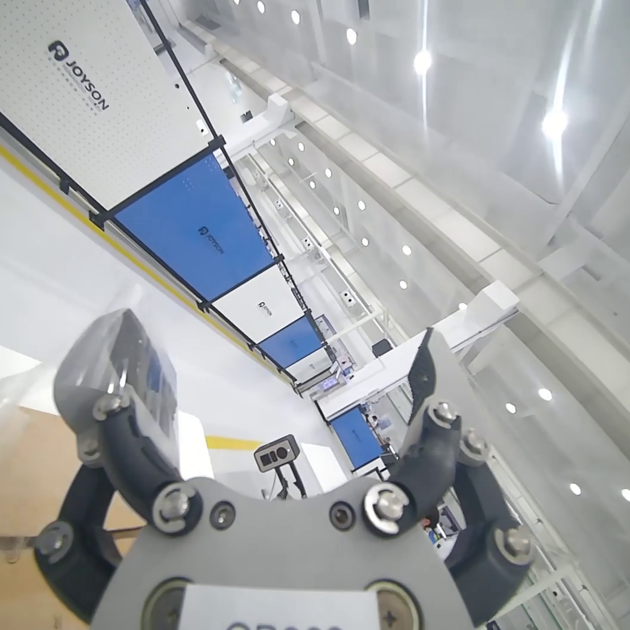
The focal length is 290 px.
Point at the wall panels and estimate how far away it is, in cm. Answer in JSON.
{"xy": [194, 232], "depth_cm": 257.2}
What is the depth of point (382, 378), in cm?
732.2
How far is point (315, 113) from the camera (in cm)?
950.1
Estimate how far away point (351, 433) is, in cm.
711.0
